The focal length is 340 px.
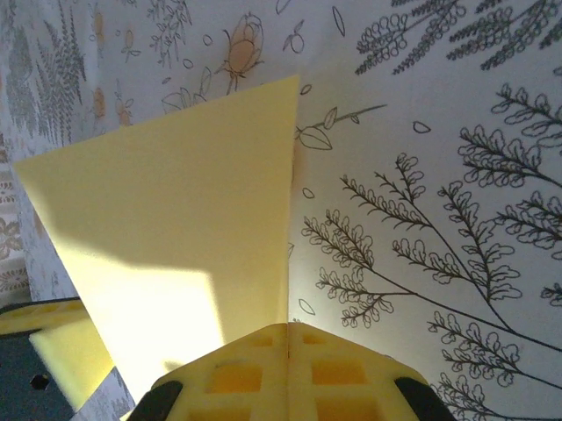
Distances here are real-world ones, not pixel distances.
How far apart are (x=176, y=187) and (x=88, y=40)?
176 mm

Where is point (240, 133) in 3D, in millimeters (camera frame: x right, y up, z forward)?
(-12, 21, 93)

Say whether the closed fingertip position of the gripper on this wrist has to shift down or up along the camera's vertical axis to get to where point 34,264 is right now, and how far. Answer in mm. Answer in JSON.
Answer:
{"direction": "down", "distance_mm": 37}

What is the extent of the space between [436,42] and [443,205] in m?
0.035

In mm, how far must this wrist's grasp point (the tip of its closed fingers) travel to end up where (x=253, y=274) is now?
21

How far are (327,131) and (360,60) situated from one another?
20 mm

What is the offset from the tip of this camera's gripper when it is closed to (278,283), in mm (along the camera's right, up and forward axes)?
(-3, 14, 7)

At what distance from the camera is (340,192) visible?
9.5cm

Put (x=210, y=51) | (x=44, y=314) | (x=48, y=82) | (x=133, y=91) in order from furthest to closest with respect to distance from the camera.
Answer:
(x=48, y=82), (x=133, y=91), (x=44, y=314), (x=210, y=51)

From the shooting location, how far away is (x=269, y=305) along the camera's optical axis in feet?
0.336

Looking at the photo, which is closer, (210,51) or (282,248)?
(282,248)

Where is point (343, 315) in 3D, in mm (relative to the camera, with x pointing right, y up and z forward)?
(18, -31, 101)

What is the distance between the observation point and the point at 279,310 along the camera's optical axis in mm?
102

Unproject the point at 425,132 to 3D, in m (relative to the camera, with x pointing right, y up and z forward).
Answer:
(0.032, 0.018, 0.077)

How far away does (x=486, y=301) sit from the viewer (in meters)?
0.073

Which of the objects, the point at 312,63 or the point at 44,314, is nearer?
the point at 312,63

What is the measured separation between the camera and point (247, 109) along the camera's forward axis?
91 mm

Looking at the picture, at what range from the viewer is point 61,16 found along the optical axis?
23.7 centimetres

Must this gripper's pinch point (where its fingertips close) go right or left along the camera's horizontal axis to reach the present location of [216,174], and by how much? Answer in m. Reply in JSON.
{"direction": "left", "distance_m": 0.020}

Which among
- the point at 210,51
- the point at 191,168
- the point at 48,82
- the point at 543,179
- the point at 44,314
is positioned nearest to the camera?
the point at 543,179

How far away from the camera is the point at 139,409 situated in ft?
0.181

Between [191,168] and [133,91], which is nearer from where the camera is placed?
[191,168]

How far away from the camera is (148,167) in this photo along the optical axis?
0.095 meters

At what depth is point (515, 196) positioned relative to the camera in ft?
0.218

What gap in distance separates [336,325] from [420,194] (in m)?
0.048

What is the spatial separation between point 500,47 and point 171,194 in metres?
0.084

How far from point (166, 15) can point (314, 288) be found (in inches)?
5.04
